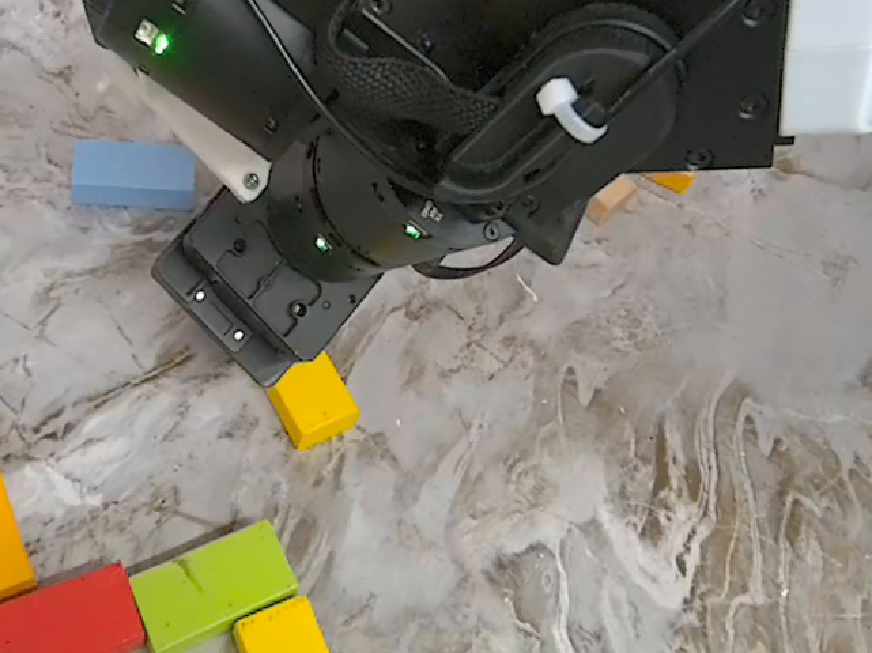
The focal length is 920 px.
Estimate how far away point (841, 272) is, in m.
0.524
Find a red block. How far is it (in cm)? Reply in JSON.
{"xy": [71, 625], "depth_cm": 33.6}
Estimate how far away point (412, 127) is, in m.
0.234
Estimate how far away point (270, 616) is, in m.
0.352
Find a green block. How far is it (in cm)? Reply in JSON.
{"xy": [234, 574], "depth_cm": 35.8}
